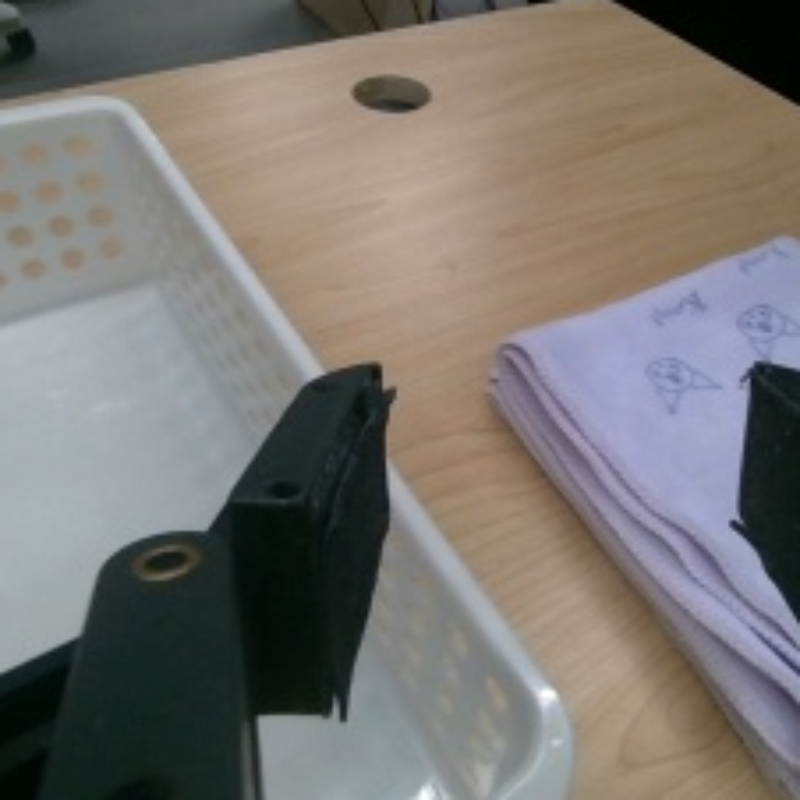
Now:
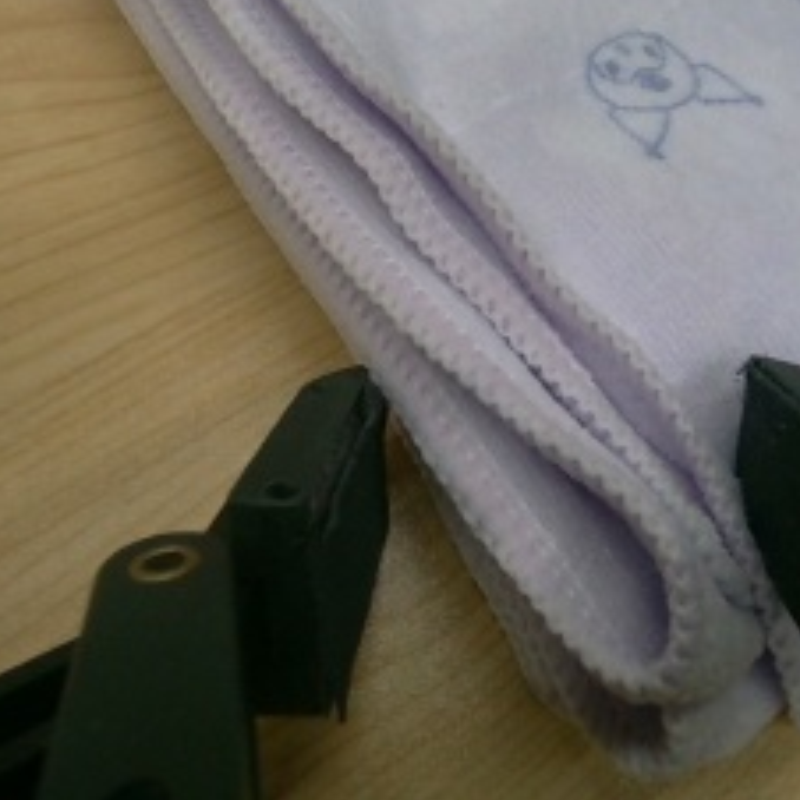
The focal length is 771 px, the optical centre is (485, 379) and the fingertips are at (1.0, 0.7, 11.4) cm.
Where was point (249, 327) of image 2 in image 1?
[609, 610]
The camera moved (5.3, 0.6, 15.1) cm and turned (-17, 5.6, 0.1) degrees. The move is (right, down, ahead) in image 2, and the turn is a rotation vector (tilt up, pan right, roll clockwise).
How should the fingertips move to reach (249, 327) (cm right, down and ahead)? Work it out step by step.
Match in image 1: (609, 610)
Lens distortion: small
Corrected for the turn = (609, 610) rotated by (17, -5.6, -0.1) degrees = (529, 373)
Shift in x = 529 - 249 = 280 px
Pixels from centre = 529 - 485 = 44 px
Depth = (focal length * move right - pixels from centre * move ahead) / shift = (771 * 5.3 - 44 * 15.1) / 280 = (4086.3 - 664.4) / 280 = 3421.9 / 280 = 12.2 cm
Right of the camera = (x - centre x) * depth / focal length = (249 - 485) * 12.2 / 771 = -3.7 cm
Down from the camera = (y - centre y) * depth / focal length = (327 - 379) * 12.2 / 771 = -0.8 cm
From the fingertips = (right, down, depth) - fingertips = (-3.7, -0.8, 12.2) - (1.0, 0.7, 11.4) = (-4.7, -1.5, 0.8) cm
Would closing now pinch that exact spot? maybe
